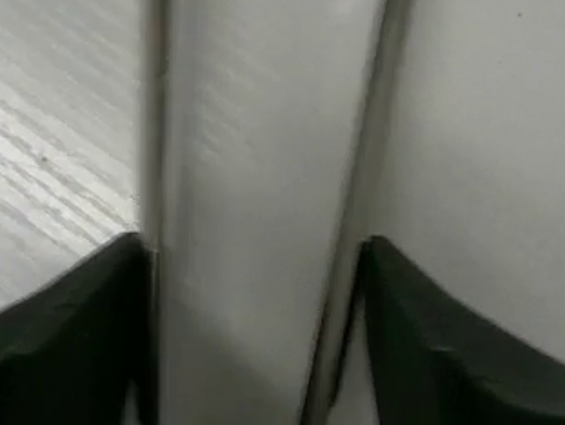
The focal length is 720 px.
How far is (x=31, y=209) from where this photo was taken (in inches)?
5.87

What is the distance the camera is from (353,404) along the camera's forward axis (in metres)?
0.098

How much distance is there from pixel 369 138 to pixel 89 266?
6.7 cm

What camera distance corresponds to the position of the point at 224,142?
15.3cm

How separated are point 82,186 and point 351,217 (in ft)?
0.188

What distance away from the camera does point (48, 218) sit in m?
0.149

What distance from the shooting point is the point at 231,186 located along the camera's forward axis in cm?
15.3

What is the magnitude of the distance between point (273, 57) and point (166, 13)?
0.025 m

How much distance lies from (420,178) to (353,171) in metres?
0.015

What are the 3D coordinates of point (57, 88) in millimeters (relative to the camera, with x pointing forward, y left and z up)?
(150, 48, 27)

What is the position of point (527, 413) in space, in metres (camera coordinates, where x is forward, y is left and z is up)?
(0.040, -0.014, -0.011)

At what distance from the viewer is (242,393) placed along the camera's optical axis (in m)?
0.152

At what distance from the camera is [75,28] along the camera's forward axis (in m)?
0.150

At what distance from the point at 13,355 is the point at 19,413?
0.075ft

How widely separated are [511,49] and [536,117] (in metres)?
0.016

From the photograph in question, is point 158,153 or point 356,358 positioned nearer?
point 356,358

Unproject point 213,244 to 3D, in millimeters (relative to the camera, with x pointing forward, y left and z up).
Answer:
(152, 15, -7)

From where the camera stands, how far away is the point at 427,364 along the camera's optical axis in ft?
0.275

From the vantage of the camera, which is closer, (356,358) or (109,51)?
(356,358)

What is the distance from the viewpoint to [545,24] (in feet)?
0.520

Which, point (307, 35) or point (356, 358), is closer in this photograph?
point (356, 358)
